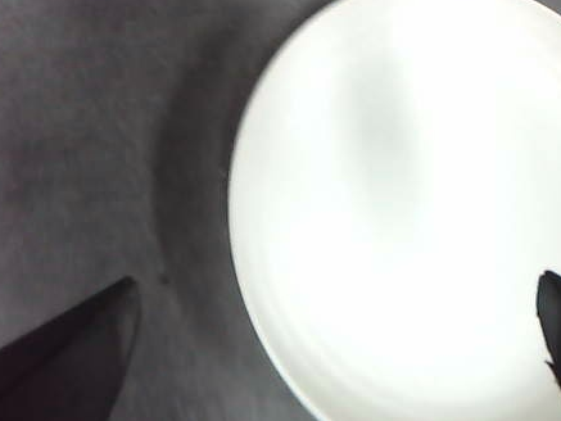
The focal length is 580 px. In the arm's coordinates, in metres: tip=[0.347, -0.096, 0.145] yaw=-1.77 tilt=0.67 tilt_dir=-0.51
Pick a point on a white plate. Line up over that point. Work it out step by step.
White plate: at (443, 144)
Going straight down, the gripper lands at: (278, 302)
Offset right in the image ≈ 0.076 m
Offset up in the image ≈ 0.072 m
Image right, in the arm's axes = (cos(yaw), sin(yaw)) = (cos(-1.77), sin(-1.77)) = (-0.198, -0.980)
Image up, in the arm's axes = (-sin(yaw), cos(yaw)) = (0.980, -0.198)
Move = offset right × image right + offset up × image up = 0.076 × (-0.198, -0.980) + 0.072 × (0.980, -0.198) = (0.056, -0.089) m
Target = tip + move = (0.347, -0.096) + (0.056, -0.089) = (0.403, -0.185) m
Length of the move = √(0.056² + (-0.089)²) = 0.105 m
Lined up before the move (within 0.02 m)? 0.105 ≥ 0.02, so no
